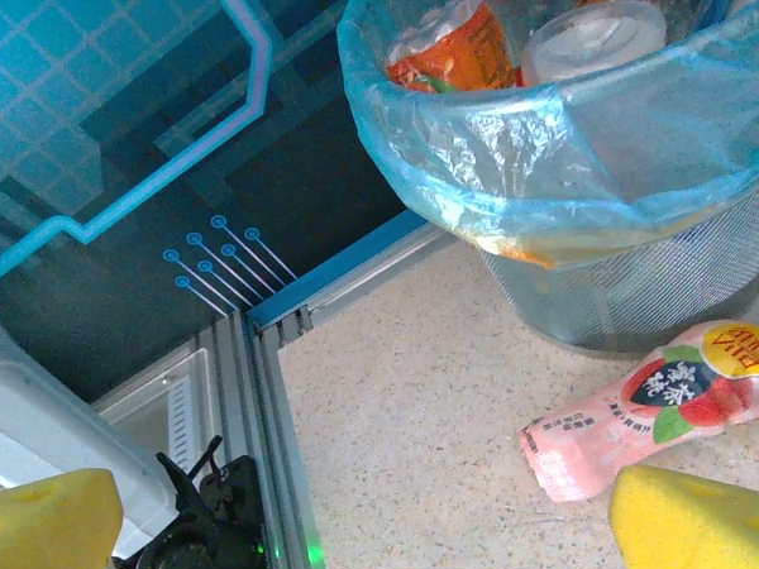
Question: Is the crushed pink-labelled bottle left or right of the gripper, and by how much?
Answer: 21.1 centimeters right

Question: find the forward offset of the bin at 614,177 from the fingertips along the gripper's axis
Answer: 14.3 centimeters

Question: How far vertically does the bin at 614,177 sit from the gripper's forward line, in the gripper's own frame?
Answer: 3.0 centimeters up

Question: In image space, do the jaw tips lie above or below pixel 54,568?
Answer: above

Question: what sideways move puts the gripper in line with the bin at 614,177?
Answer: 10.7 centimeters right

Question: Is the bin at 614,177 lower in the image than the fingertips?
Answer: no

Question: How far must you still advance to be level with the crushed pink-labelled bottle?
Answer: 18.6 centimeters

